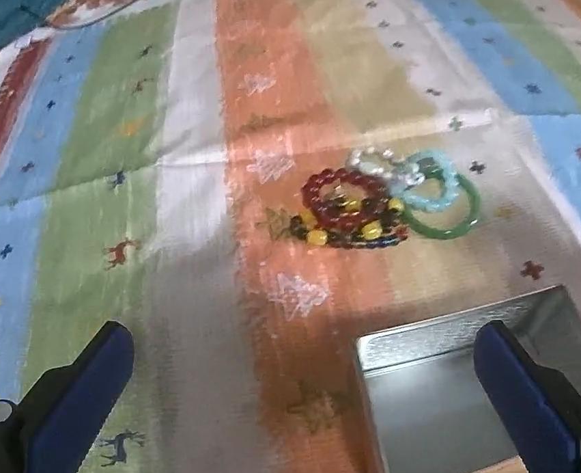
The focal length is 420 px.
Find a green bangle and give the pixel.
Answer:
(444, 214)

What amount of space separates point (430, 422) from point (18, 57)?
0.76 m

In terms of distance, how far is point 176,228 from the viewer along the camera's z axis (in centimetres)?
34.0

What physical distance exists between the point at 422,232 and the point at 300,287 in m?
0.11

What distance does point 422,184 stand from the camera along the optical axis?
358 millimetres

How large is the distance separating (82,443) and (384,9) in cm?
63.2

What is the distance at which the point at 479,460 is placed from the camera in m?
0.22

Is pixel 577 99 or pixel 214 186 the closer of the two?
pixel 214 186

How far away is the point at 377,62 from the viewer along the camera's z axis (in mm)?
464

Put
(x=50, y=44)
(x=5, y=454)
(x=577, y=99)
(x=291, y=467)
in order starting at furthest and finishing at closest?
(x=50, y=44) → (x=577, y=99) → (x=291, y=467) → (x=5, y=454)

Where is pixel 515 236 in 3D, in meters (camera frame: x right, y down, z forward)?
(0.189, 0.003, 0.318)

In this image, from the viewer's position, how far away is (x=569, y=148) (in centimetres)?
36.8

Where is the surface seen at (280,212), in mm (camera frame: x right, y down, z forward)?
(-8, -20, 348)

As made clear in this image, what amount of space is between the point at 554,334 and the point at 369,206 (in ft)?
0.59

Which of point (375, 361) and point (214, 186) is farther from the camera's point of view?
point (214, 186)

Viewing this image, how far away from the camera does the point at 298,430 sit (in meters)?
0.24

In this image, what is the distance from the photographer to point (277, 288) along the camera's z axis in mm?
304

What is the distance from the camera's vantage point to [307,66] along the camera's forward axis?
466 mm

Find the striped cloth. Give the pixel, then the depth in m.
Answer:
(188, 197), 0.358 m
